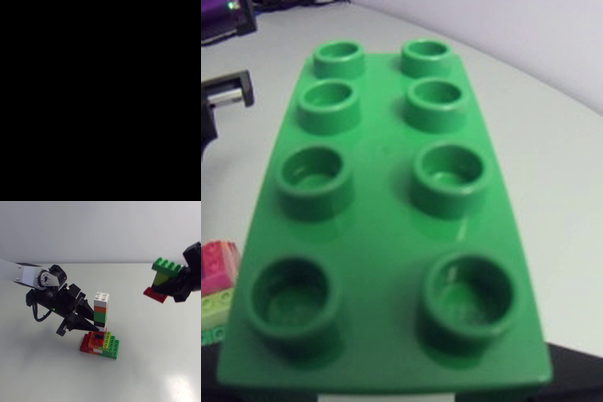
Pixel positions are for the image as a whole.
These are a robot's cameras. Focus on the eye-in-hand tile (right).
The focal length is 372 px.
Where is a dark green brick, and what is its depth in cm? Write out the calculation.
Location: (393, 226)
Opposite edges: (248, 232), (517, 229)
Apparent size = √((517 - 248)² + (232 - 229)²) = 269 px
Physical size ≈ 4.7 cm
Depth = focal length × physical size / apparent size = 372 × 4.7 / 269 = 6.5 cm
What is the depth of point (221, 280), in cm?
23.4
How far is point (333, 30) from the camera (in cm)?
74.3
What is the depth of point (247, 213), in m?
0.372
